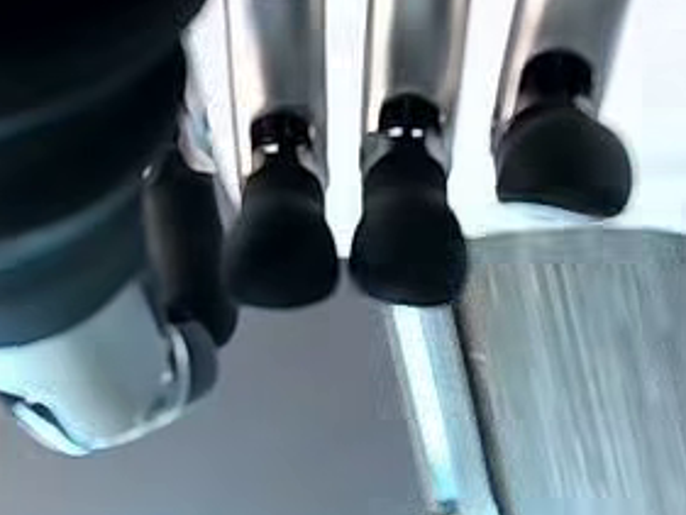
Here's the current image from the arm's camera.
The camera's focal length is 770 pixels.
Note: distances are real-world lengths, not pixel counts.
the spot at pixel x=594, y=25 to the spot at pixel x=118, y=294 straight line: 8.5 cm.
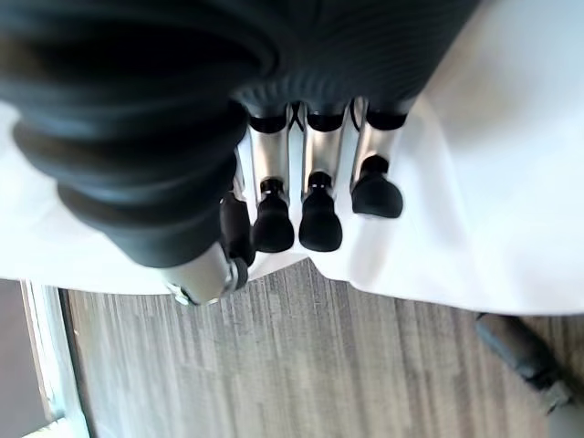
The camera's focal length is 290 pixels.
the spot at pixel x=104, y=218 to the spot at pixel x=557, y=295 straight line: 24.9 cm.
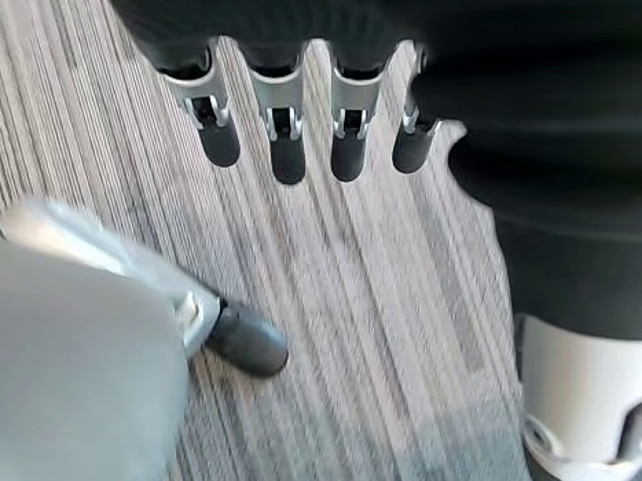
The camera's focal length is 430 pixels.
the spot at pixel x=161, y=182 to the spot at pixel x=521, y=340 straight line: 50.6 cm.
